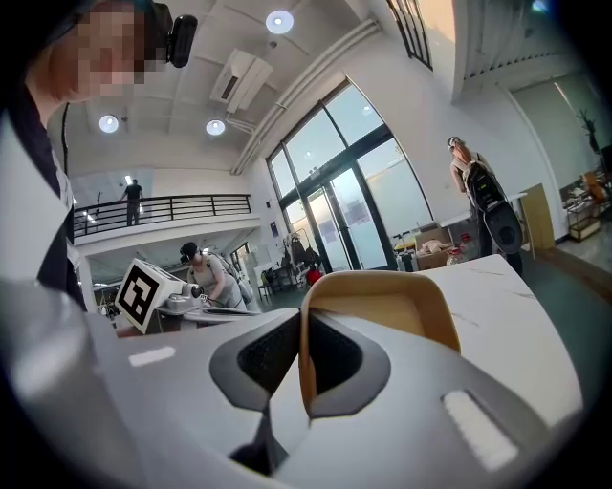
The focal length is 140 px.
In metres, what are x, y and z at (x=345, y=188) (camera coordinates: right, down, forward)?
(0.858, -1.142, 3.046)

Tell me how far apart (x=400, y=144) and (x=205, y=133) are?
210.77 inches

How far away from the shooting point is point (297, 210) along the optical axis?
159.25 inches

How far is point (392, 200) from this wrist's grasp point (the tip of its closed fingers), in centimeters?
295.2

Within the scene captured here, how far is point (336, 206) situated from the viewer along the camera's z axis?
3.251 meters

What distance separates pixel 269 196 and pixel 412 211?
3.736 meters

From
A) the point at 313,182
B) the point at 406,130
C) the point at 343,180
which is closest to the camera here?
the point at 406,130

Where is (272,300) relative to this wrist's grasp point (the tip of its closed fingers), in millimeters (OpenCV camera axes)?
(-909, 1537, 3480)

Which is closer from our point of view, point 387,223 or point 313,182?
point 387,223

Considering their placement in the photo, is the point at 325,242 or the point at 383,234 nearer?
the point at 383,234

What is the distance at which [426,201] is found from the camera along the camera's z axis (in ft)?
6.543

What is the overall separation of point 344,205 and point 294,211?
1.601 m

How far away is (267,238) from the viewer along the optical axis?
4.592 metres

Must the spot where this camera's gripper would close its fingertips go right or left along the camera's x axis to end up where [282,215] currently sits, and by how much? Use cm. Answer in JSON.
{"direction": "left", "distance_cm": 73.3}

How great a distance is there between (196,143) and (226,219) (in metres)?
2.919

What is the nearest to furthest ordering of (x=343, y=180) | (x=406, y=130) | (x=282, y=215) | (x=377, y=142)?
(x=406, y=130), (x=377, y=142), (x=343, y=180), (x=282, y=215)

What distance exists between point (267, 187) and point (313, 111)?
2.558 meters

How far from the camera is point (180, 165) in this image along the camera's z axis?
11.032 ft

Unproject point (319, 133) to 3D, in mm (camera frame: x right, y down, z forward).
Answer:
(328, -2707, 3166)

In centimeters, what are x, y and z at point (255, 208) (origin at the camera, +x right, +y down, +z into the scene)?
(-177.8, -109.6, 481.9)

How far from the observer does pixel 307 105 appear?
9.751ft

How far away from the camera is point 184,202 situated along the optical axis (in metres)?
3.420

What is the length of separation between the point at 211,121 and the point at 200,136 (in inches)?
41.30

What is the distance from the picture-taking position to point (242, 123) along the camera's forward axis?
11.094 ft

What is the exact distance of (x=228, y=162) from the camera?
4521 millimetres

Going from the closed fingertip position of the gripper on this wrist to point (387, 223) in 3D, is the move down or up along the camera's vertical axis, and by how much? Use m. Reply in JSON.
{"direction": "up", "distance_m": 0.365}
